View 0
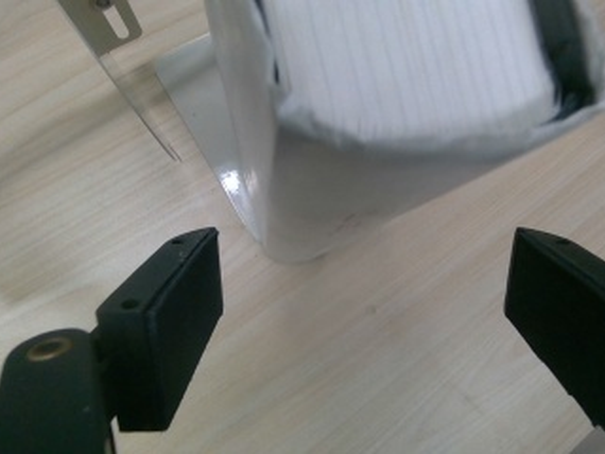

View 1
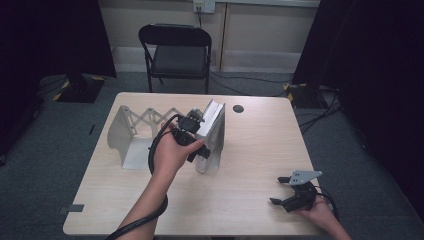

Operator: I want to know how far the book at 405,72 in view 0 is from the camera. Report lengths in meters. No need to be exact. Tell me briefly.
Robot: About 0.05 m from the camera.
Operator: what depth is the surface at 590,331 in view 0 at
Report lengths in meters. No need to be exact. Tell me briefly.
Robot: Roughly 0.07 m from the viewpoint.
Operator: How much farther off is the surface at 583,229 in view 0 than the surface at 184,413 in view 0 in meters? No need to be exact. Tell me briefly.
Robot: 0.04 m.
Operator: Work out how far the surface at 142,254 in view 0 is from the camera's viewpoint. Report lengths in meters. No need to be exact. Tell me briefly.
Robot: About 0.24 m from the camera.
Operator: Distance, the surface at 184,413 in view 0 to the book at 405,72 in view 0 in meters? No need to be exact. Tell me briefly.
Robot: Close to 0.24 m.
